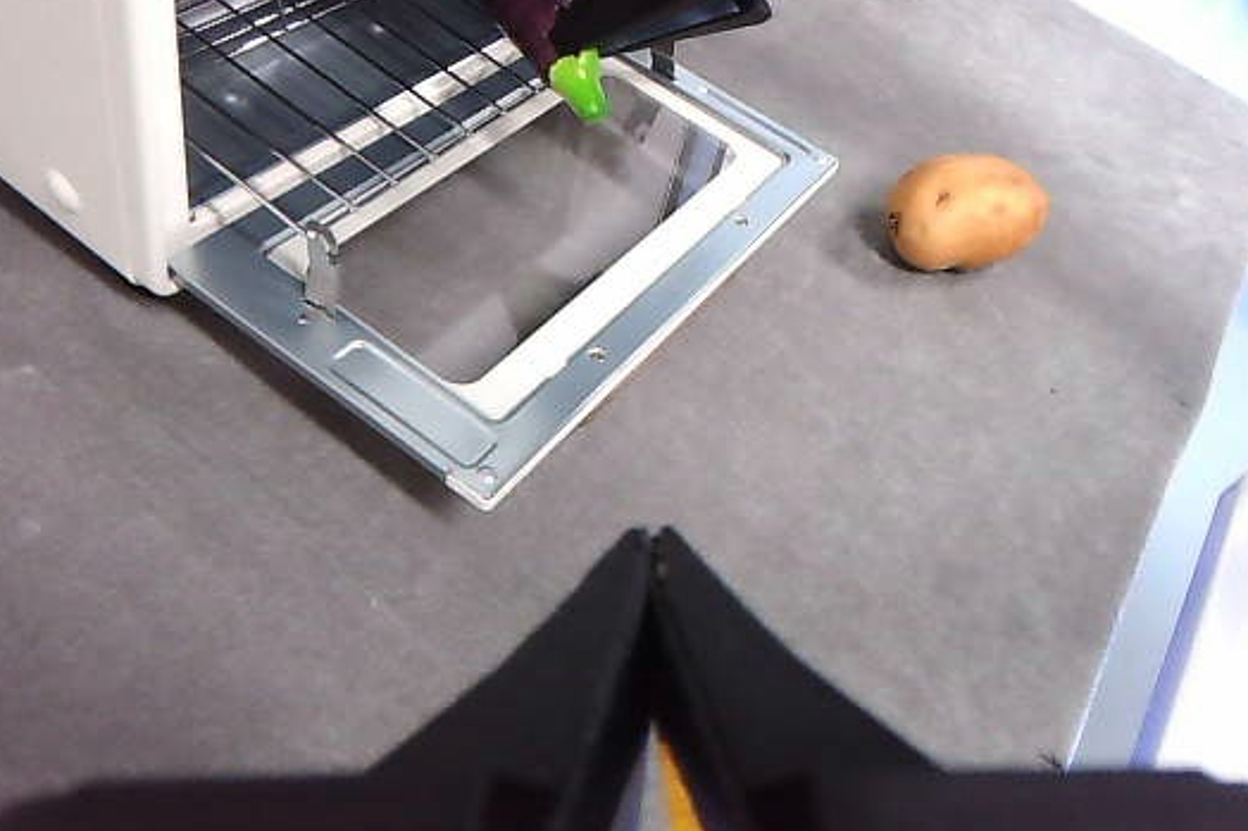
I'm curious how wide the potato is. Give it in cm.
6.0 centimeters
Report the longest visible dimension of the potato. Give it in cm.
8.7 centimeters
